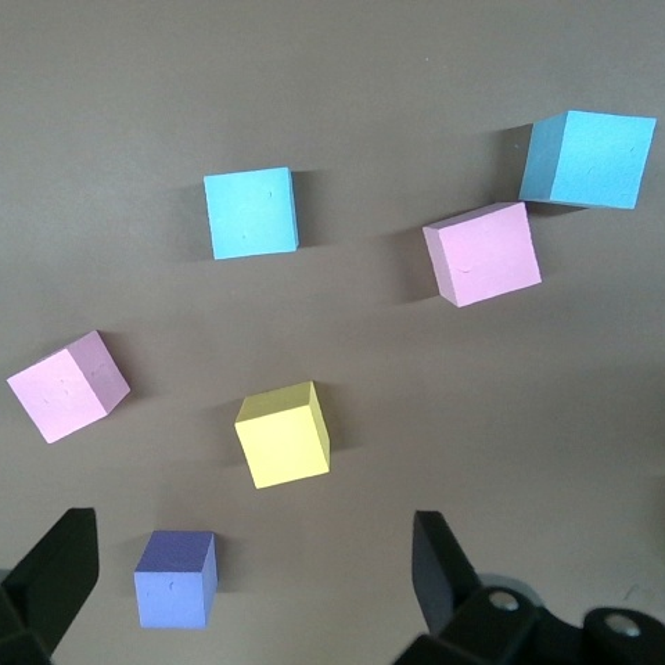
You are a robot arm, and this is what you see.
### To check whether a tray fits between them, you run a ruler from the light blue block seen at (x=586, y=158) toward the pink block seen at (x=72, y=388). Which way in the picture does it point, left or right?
left

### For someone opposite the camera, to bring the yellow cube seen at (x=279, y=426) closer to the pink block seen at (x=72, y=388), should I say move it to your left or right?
right

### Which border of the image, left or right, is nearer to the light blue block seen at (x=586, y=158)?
right

